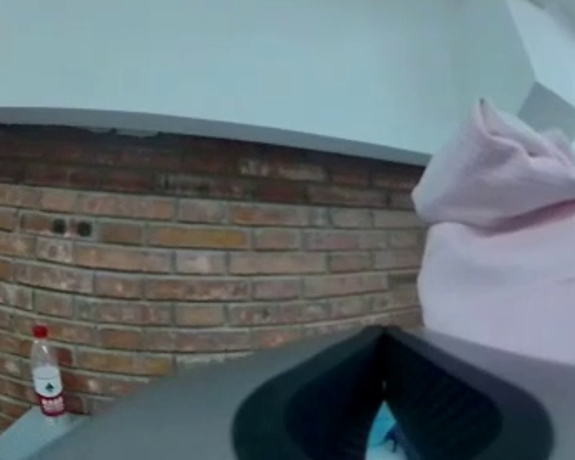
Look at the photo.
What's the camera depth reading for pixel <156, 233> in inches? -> 24.5
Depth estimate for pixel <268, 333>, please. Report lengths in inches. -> 25.3
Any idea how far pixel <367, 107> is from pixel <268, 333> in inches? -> 23.5
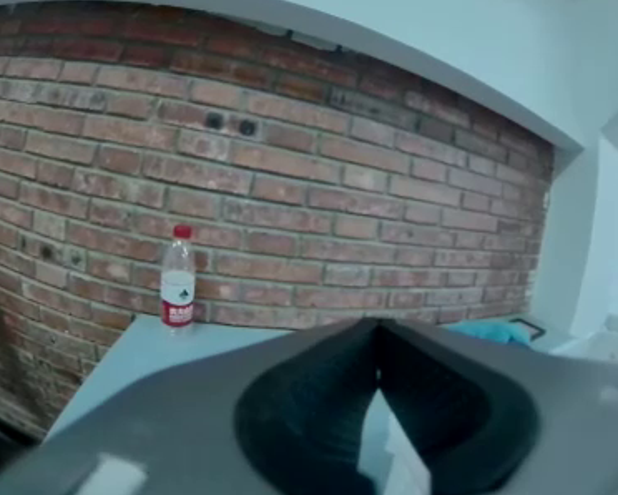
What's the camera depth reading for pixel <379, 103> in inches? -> 20.5
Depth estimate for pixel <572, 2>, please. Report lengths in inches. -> 13.5
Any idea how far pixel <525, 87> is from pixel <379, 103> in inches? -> 16.9
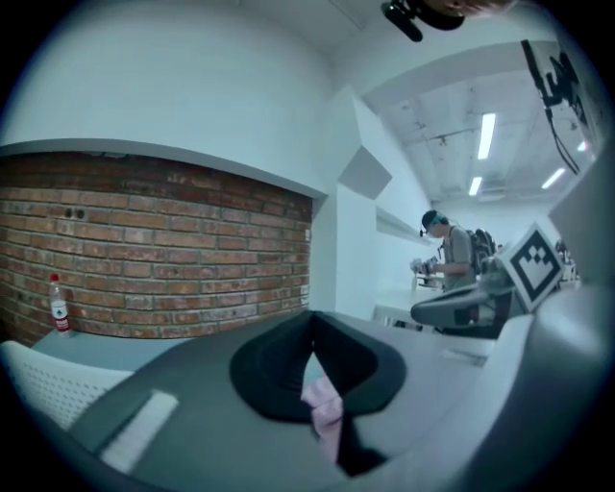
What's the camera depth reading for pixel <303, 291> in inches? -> 30.6
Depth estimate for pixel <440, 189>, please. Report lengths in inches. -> 139.9
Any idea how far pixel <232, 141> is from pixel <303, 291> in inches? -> 30.3
